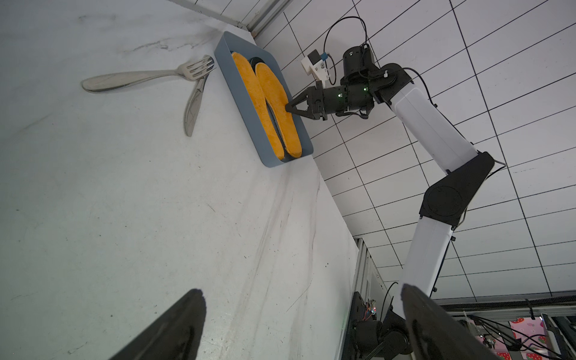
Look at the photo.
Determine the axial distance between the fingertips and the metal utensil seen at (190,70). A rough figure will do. The metal utensil seen at (190,70) is 32cm ahead.
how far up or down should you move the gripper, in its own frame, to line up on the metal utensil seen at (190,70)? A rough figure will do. For the arm to point straight at the metal utensil seen at (190,70), its up/down shift in the gripper's own frame is 9cm up.
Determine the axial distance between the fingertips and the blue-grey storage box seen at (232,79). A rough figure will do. The blue-grey storage box seen at (232,79) is 37cm ahead.
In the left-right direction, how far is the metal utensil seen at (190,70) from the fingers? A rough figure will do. Just about 18cm left.
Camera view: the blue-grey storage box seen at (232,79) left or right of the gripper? Left, as far as I can tell.
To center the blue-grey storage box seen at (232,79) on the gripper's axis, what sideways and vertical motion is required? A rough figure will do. The in-plane displacement from the gripper axis to the blue-grey storage box seen at (232,79) amounts to 13cm left and 8cm up.
